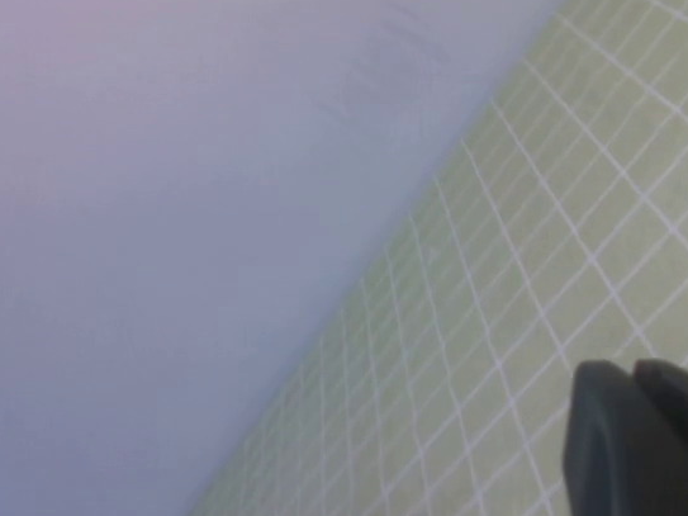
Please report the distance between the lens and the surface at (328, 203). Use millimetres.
approximately 798mm
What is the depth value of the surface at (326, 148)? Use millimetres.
approximately 766mm
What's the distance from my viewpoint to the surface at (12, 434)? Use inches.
approximately 36.7in
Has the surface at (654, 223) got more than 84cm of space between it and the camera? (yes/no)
no
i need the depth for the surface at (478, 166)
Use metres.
approximately 0.797m
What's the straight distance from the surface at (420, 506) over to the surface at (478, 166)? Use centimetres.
approximately 36.6cm
